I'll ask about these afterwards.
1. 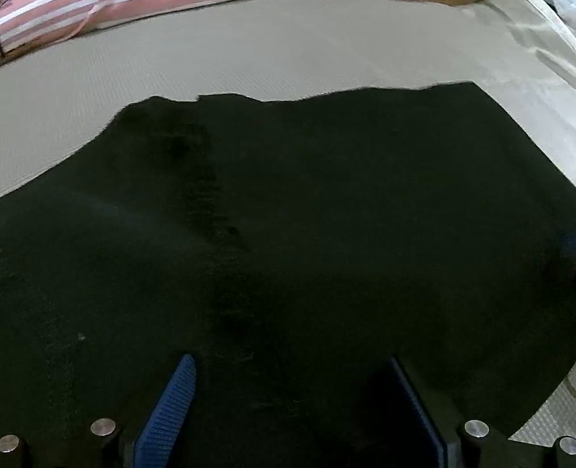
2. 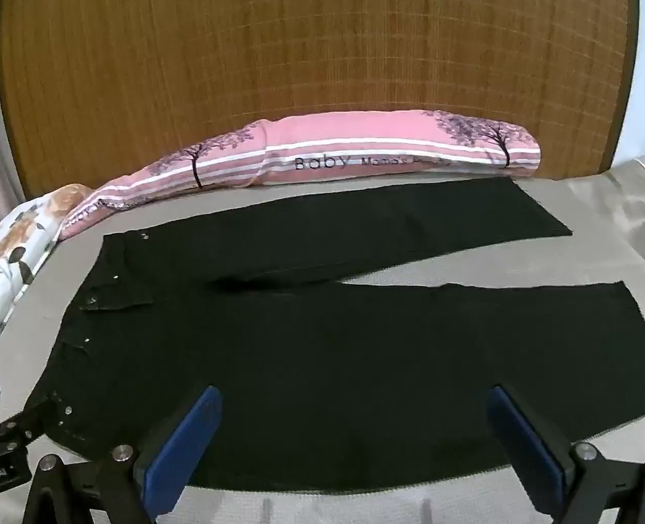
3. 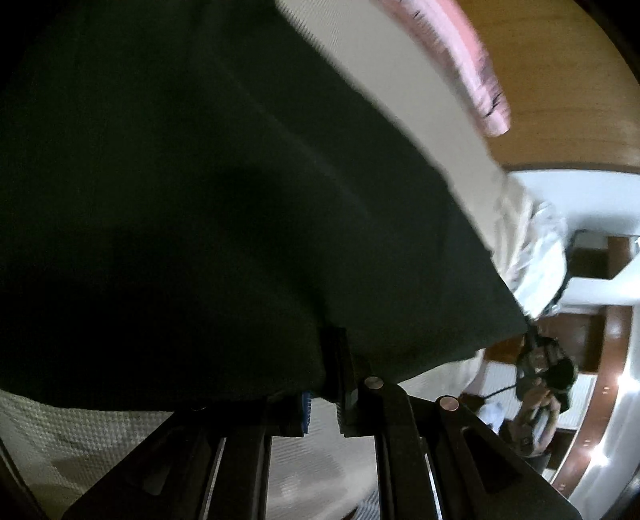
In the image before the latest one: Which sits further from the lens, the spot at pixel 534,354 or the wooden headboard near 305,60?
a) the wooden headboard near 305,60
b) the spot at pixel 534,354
a
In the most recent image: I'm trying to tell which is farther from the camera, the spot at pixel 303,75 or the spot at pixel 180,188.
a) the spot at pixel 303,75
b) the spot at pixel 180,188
a
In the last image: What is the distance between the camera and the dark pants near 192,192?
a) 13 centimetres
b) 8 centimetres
b
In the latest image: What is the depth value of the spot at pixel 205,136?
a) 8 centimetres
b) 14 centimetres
a
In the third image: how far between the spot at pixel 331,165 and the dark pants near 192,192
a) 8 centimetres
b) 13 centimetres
a
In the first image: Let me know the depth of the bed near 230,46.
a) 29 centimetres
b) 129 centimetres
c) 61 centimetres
a
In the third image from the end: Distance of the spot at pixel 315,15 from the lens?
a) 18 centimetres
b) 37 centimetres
b
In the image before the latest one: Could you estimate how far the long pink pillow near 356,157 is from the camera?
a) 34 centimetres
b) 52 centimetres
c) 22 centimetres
b
